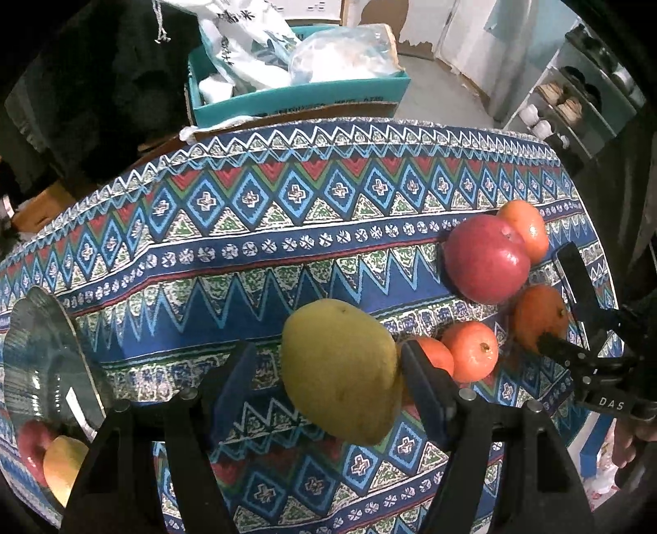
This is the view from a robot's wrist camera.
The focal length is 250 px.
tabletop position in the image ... (288, 230)
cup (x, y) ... No cup visible
